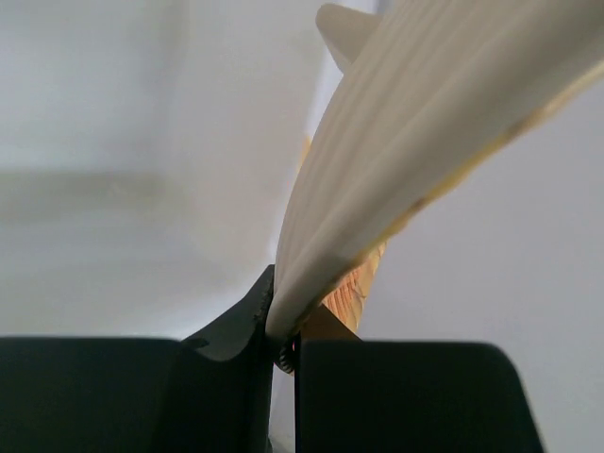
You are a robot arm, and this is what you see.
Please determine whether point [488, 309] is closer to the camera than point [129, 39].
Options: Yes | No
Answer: No
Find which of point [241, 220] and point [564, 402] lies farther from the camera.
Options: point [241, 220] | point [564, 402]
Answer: point [564, 402]
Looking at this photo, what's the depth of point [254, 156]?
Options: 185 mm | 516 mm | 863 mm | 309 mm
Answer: 309 mm
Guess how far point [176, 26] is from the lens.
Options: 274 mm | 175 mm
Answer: 274 mm
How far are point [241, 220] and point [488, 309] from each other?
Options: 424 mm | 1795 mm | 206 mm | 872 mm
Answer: 424 mm
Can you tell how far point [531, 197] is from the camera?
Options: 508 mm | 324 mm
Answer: 508 mm
